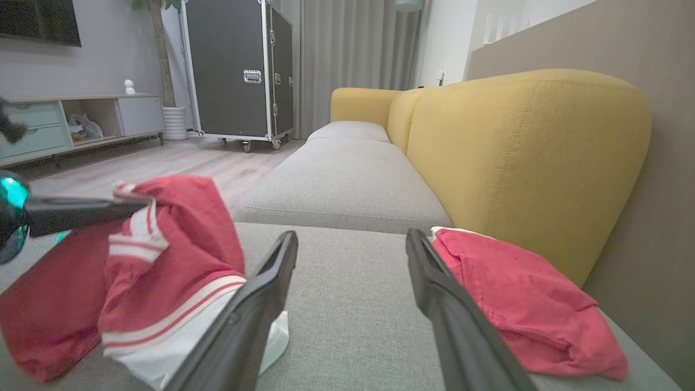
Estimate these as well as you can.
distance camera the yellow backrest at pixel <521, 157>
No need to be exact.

Approx. 51 centimeters

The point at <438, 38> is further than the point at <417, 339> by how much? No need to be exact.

Approx. 198 centimeters

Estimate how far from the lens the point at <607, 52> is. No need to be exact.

Approx. 62 centimeters

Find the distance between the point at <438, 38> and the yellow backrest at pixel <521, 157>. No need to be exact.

Approx. 227 centimeters

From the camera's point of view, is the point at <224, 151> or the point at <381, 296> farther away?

The point at <224, 151>

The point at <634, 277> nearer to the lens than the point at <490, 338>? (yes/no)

No

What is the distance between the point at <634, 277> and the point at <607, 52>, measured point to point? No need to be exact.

Approx. 54 centimeters

